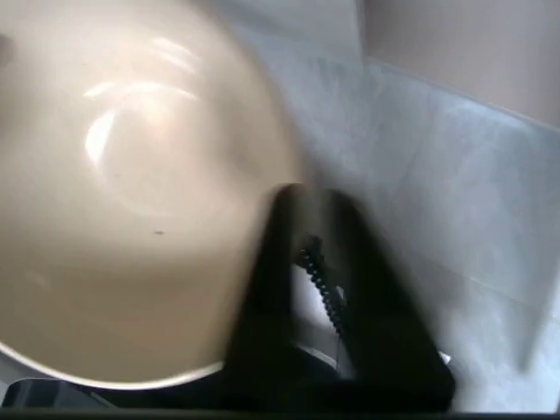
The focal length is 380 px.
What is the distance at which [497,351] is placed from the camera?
25.99 inches

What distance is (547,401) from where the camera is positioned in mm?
646

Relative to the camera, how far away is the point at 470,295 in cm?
65.8

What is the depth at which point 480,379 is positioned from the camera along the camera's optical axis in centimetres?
67.9

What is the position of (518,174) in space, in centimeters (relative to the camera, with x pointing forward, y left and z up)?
(60.7, -38.7, 5.8)

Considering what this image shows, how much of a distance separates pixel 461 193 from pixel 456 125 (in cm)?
11.3

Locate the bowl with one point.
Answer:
(89, 200)

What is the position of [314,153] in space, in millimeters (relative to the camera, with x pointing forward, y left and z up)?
(695, -63, 104)

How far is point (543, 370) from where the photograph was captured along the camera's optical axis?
64.1 centimetres

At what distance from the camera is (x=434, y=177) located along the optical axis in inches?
25.36

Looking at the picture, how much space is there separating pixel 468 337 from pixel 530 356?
0.332 feet

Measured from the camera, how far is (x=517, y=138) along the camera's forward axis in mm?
597

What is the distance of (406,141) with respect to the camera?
64.8cm

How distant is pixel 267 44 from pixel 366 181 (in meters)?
0.30

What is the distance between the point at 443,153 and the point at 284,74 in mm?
313
